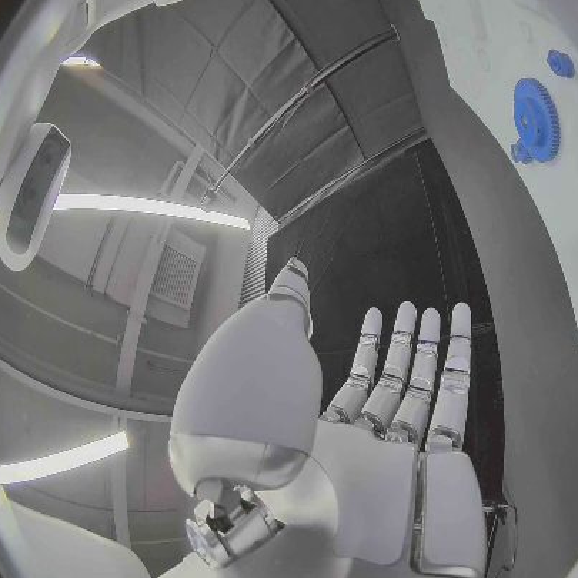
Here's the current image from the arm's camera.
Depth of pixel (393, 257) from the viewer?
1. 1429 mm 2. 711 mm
2
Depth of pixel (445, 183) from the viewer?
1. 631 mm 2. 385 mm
1
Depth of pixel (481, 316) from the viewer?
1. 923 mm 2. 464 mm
2
